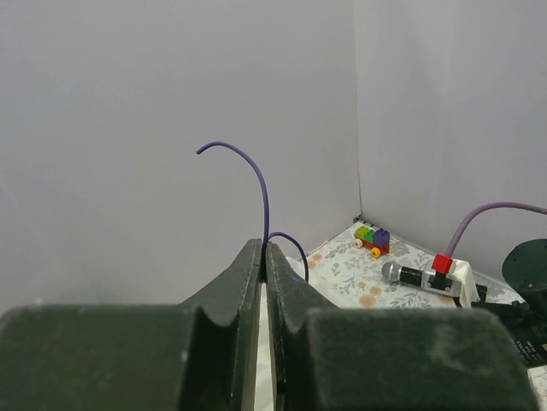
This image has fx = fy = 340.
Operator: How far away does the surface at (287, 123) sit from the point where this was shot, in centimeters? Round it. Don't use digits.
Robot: Eighty-two centimetres.
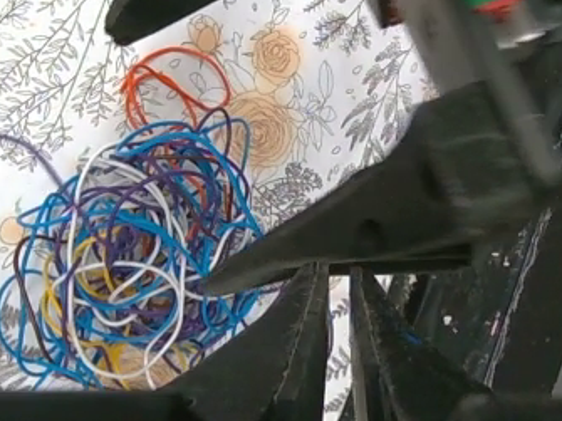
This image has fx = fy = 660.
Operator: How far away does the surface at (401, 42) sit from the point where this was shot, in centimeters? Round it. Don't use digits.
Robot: Thirty-eight centimetres.
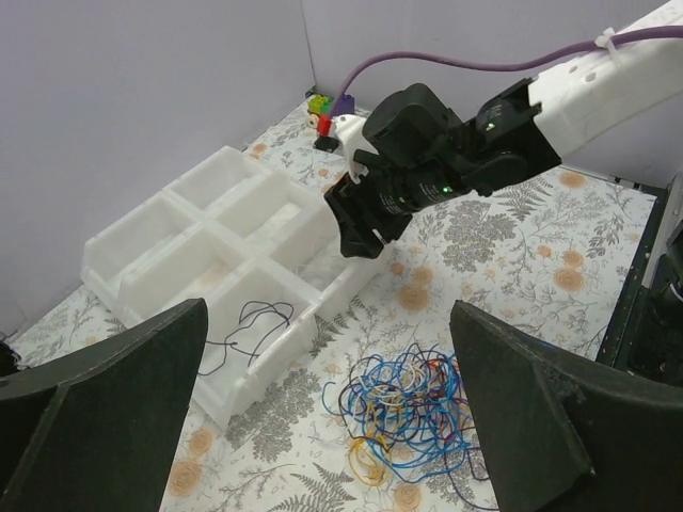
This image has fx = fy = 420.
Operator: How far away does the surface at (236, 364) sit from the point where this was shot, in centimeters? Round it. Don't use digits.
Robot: Fifty-six centimetres.
